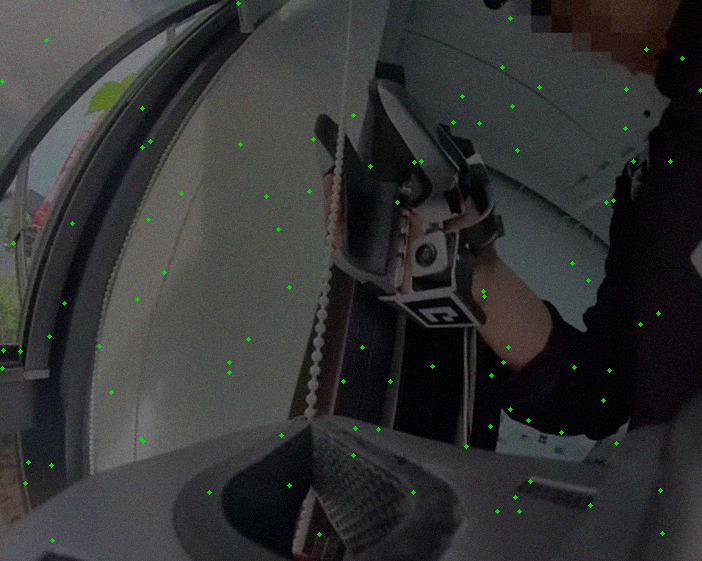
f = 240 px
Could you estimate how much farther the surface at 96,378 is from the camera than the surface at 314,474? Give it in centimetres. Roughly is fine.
7
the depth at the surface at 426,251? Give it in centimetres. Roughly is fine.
18
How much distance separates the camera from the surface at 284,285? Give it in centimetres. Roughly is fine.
23
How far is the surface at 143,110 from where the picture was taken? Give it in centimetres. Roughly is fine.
19
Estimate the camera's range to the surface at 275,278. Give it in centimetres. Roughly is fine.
23
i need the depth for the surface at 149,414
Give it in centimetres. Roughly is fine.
18
